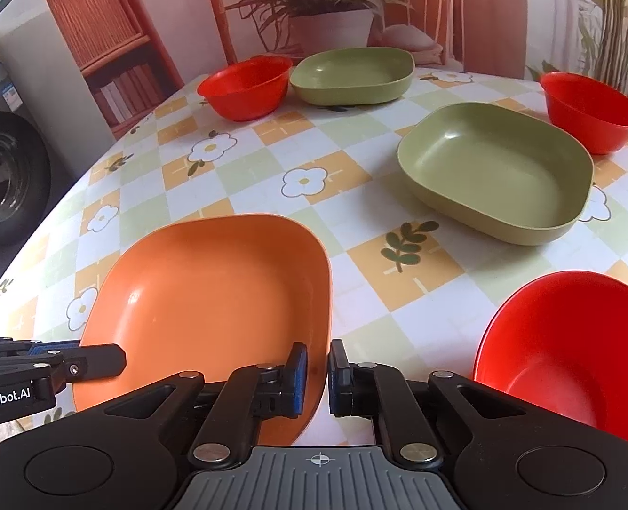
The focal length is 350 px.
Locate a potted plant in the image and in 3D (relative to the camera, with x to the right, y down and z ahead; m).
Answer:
(332, 27), at (0.031, -0.397, 0.523)

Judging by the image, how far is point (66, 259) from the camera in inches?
12.10

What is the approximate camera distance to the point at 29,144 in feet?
3.172

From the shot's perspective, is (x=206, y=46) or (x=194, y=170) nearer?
(x=194, y=170)

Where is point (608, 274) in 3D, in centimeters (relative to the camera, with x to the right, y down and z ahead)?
(20.5, 1.2, 18.2)

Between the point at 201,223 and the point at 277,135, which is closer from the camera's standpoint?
the point at 201,223

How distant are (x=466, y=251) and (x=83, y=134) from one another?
4.736ft

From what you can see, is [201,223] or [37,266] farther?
[37,266]

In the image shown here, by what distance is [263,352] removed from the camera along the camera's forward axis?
17.0cm

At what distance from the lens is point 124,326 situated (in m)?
0.181

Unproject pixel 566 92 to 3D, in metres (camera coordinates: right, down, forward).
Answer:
(0.281, -0.185, 0.287)

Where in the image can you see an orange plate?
[218,299]

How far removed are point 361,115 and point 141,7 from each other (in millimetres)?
517

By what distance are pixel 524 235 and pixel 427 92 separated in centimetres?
26.3

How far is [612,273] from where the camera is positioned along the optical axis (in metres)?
0.181

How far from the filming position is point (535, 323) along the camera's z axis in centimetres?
14.9

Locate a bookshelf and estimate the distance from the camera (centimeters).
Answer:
(121, 89), 63.4 centimeters

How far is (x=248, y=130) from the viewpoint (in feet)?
1.267

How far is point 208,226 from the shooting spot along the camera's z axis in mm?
201

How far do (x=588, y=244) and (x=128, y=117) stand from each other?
0.857m
